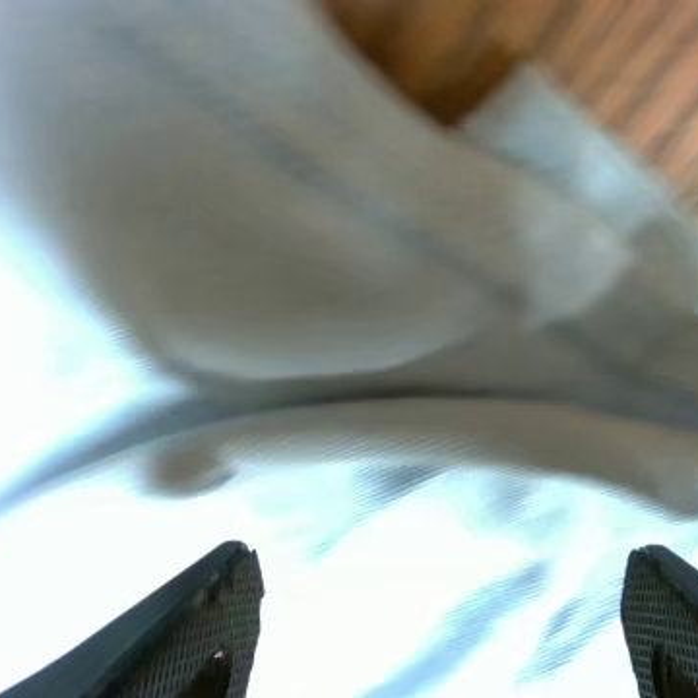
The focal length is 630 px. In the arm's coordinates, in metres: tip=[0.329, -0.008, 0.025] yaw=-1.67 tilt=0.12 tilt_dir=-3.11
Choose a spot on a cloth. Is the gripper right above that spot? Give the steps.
Cloth: pixel (233, 309)
Where the gripper would land: (438, 471)
Gap right in the image ≈ -0.033 m
Gap up in the image ≈ 0.030 m
Image right, in the arm's axes = (cos(yaw), sin(yaw)) = (cos(-1.67), sin(-1.67)) = (-0.099, -0.995)
Image up, in the arm's axes = (-sin(yaw), cos(yaw)) = (0.995, -0.099)
Move = gap right · image right + gap up · image up = -0.033 · (-0.099, -0.995) + 0.030 · (0.995, -0.099) = (0.033, 0.030) m
New position = tip + move = (0.329, -0.008) + (0.033, 0.030) = (0.362, 0.022) m
Distance to move = √(0.033² + 0.030²) = 0.045 m
Lined up (within 0.02 m)? 0.045 ≥ 0.02, so no
